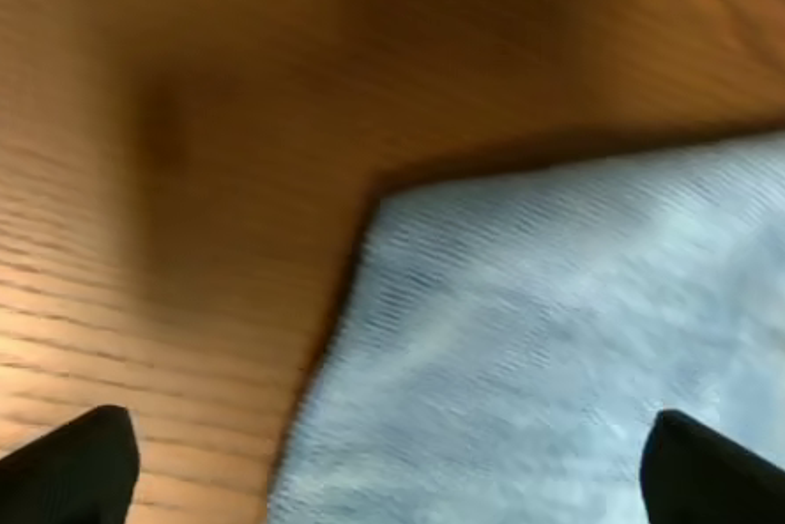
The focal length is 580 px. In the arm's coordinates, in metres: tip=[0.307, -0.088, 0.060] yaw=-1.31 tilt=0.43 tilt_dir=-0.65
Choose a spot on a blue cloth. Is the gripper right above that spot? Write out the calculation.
Blue cloth: at (708, 280)
Going straight down, the gripper lands at: (295, 307)
Gap right in the image ≈ 0.149 m
Gap up in the image ≈ -0.005 m (measured parallel to the ground, though from here the point appears above the landing spot)
Image right, in the arm's axes = (cos(yaw), sin(yaw)) = (cos(-1.31), sin(-1.31)) = (0.258, -0.966)
Image up, in the arm's axes = (-sin(yaw), cos(yaw)) = (0.966, 0.258)
Move = gap right * image right + gap up * image up = 0.149 * (0.258, -0.966) + (-0.005) * (0.966, 0.258) = (0.034, -0.145) m
Goal = tip + move = (0.307, -0.088) + (0.034, -0.145) = (0.341, -0.233) m
Length of the move = sqrt(0.034^2 + (-0.145)^2) = 0.149 m
Lined up (within 0.02 m)? 0.149 >= 0.02, so no
